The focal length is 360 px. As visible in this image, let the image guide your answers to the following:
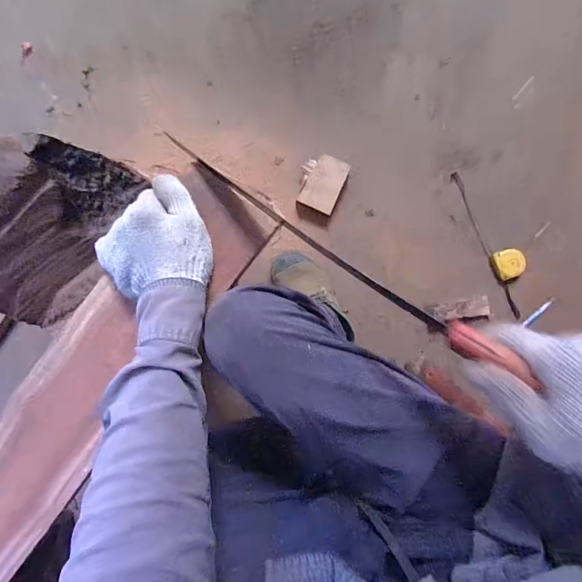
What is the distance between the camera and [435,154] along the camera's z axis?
0.781 meters

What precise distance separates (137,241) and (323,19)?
0.702m

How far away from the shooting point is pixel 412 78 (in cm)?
76.8

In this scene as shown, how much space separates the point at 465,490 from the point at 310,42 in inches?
33.49

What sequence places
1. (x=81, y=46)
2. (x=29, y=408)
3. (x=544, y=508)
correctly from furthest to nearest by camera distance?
(x=81, y=46) > (x=29, y=408) > (x=544, y=508)

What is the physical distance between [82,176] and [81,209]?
44mm

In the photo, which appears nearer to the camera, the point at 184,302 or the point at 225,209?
the point at 184,302

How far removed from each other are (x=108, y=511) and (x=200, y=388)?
120 millimetres

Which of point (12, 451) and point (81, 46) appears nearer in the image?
point (12, 451)

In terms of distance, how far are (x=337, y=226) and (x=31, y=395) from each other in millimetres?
610

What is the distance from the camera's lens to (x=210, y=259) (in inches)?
15.28

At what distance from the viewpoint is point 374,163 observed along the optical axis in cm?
78.5

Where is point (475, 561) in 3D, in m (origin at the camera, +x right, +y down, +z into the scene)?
(0.163, 0.240, 0.328)

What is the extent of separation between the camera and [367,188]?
787mm

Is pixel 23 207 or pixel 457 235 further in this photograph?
pixel 457 235

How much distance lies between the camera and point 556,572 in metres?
0.298

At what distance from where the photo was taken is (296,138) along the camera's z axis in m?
0.801

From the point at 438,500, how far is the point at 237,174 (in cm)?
68.0

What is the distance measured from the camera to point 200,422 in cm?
32.7

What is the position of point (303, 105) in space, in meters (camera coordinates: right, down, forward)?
(0.026, -0.411, 0.806)

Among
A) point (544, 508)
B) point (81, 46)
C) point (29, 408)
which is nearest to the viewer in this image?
point (544, 508)

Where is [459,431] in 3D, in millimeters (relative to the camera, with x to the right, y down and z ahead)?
(165, 138, 363)

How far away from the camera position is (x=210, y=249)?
1.270 ft
